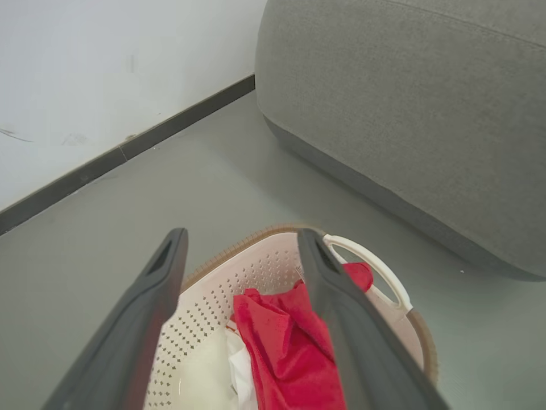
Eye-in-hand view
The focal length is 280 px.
I need to know if the surface at column 30, row 365 is closer than 22 cm to the camera. no
Find the depth of the surface at column 406, row 328. I need it in centimetres. Roughly is fine. Answer in a sentence. I'd say 30 cm.
From the camera, how far is the surface at column 260, row 273, in centimetres? Roughly is fine. Tell me briefly. Depth: 41 cm.
What depth does the camera see the surface at column 85, row 135 at, in centimetres? Roughly is fine. Answer in a sentence. It's about 59 cm away.
How far is the surface at column 476, row 294 from me, looking through this camera, in centimetres? Roughly is fine. Answer in a sentence. That's 48 cm.
What distance is the surface at column 205, row 202 from the camera at, in centimetres? Roughly is fine. Tell me briefly. Depth: 61 cm.
